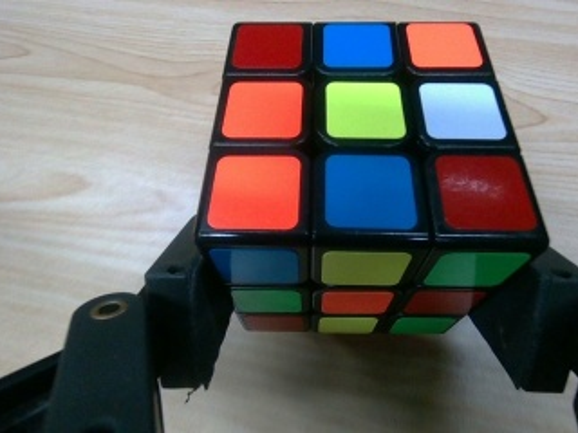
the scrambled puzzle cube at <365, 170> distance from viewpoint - 6cm
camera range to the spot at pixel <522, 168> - 6cm
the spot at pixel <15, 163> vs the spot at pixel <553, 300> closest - the spot at pixel <553, 300>
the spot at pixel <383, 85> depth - 7cm
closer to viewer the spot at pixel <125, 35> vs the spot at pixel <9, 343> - the spot at pixel <9, 343>
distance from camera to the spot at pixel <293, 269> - 6cm
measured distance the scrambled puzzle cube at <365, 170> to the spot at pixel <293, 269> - 2cm
